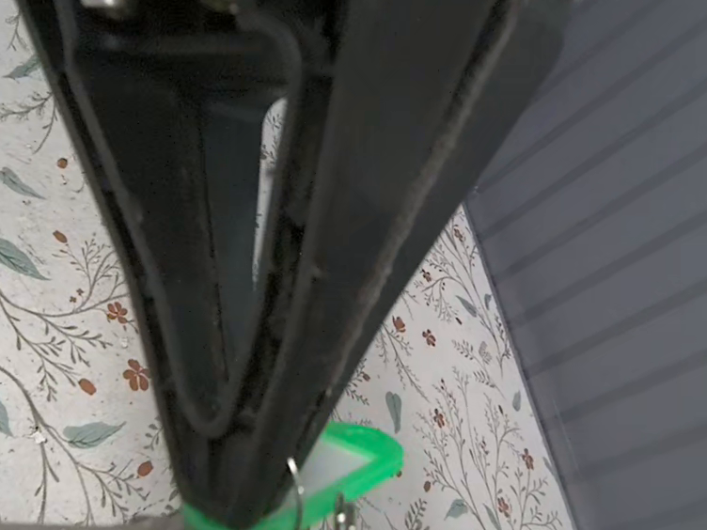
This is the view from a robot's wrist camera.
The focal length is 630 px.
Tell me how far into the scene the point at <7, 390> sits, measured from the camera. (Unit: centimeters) about 29.2 centimeters
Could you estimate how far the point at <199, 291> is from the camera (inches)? about 3.8 inches
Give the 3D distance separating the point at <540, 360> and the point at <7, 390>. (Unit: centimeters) about 55.0 centimeters
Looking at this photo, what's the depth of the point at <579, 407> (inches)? about 25.9 inches
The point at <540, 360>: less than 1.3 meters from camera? yes
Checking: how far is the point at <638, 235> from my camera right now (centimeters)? about 65.0 centimeters
